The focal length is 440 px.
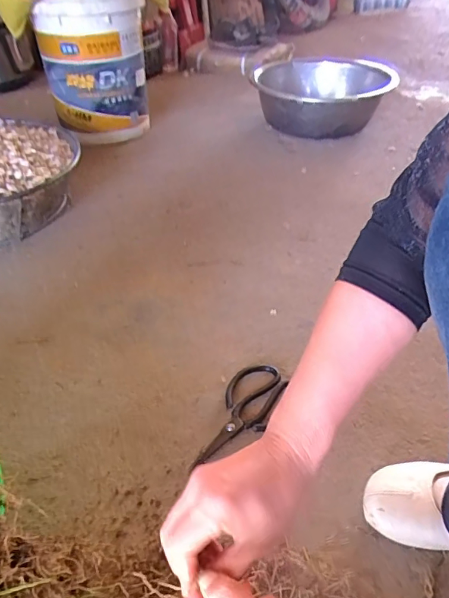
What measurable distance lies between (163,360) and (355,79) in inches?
43.63

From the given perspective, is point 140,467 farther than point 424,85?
No

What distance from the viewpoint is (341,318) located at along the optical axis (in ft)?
1.16

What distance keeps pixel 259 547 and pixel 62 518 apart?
0.942ft

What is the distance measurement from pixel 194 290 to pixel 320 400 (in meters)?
0.50

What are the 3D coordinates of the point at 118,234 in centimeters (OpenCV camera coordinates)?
(-23.4, -14.1, 97.3)

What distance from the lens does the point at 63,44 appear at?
46.18 inches

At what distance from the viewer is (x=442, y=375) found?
648 millimetres

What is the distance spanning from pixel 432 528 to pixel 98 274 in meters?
0.68

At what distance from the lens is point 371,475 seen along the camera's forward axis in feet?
1.69

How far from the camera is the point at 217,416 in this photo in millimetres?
581

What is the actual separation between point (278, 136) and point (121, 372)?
979 millimetres

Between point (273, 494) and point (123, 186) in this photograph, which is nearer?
point (273, 494)

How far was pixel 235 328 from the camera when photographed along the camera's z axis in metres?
0.72

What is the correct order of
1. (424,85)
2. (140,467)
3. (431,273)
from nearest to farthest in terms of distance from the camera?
(431,273), (140,467), (424,85)

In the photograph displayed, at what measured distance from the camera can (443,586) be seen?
427mm

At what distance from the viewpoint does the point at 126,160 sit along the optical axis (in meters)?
1.21

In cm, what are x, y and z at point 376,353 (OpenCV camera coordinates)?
(11.7, 4.2, 34.3)

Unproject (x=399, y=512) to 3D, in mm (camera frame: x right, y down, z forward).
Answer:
(180, 220, 446)

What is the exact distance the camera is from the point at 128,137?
1398mm

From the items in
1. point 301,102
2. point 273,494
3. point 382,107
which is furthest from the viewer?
point 382,107

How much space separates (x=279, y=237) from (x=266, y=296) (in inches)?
7.18

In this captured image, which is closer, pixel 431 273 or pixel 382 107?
pixel 431 273
